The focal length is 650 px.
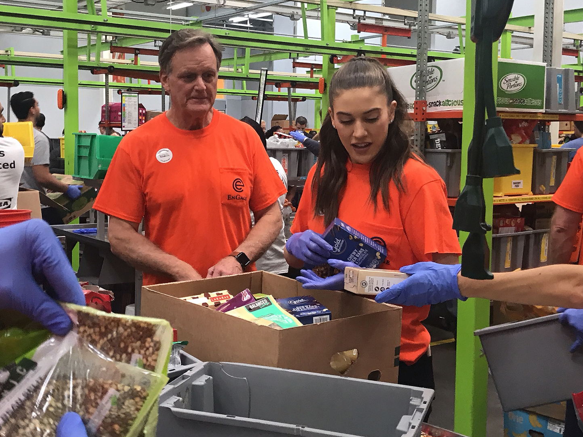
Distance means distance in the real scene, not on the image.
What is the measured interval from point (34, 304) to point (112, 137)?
168 inches

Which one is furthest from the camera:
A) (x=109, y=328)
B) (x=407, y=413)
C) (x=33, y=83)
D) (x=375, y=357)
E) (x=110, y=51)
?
(x=33, y=83)

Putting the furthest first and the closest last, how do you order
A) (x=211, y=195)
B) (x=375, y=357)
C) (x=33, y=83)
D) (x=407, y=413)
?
1. (x=33, y=83)
2. (x=211, y=195)
3. (x=375, y=357)
4. (x=407, y=413)

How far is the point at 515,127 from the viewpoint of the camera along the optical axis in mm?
4400

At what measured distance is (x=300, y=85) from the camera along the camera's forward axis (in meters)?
11.2

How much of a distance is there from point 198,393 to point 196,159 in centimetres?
123

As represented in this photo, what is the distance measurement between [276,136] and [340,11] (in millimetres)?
2794

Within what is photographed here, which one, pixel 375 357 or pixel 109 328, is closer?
pixel 109 328

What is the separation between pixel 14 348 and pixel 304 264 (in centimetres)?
121

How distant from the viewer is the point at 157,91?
11368 mm

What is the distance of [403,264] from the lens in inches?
80.3

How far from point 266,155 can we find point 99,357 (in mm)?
1749

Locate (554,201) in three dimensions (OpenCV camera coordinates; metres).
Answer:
(1.24, -0.08, 3.11)

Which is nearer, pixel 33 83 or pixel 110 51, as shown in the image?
pixel 110 51

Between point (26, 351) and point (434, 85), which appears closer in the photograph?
point (26, 351)

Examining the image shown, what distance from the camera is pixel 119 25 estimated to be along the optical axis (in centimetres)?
554

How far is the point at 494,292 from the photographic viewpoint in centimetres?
157

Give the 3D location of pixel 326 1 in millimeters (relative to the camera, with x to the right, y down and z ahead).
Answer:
(389, -2460, 7341)

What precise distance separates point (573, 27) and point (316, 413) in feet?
38.6

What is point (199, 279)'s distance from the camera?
2068 millimetres

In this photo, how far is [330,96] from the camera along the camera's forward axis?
83.8 inches

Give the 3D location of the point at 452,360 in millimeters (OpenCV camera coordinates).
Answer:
(1236, 1093, 5046)

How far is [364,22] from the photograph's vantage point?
31.3ft
